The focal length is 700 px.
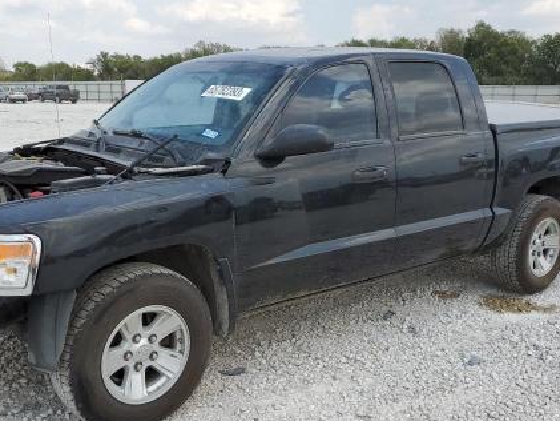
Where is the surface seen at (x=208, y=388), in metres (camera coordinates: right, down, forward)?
(-0.41, 1.02, 3.96)

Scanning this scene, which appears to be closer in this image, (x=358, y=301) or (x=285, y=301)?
(x=285, y=301)

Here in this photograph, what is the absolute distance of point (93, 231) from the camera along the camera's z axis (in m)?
3.15

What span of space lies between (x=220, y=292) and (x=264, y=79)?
126 centimetres

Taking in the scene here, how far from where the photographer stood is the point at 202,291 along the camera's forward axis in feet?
12.5

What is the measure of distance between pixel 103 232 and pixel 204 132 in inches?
41.2

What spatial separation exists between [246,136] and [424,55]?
67.0 inches

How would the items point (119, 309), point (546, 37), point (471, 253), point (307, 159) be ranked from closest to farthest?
point (119, 309) < point (307, 159) < point (471, 253) < point (546, 37)

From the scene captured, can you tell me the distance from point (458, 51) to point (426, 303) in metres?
64.5

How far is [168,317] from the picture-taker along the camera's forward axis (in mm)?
3467

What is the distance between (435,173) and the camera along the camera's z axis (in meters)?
4.64

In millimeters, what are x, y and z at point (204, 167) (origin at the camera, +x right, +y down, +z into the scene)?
(-400, -227, 3683)

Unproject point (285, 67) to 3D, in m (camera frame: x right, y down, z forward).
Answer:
(0.03, -0.83, 4.12)

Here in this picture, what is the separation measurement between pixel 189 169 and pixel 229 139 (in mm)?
321

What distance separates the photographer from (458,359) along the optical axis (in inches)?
176

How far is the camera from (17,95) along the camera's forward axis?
1983 inches

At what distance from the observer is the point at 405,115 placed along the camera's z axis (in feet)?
14.9

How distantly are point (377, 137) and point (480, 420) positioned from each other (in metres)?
1.74

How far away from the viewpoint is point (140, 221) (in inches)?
130

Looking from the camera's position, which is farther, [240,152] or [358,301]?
[358,301]

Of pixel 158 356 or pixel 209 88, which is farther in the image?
pixel 209 88

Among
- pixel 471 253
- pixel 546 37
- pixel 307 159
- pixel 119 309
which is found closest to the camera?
pixel 119 309

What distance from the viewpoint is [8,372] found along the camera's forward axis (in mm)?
4017
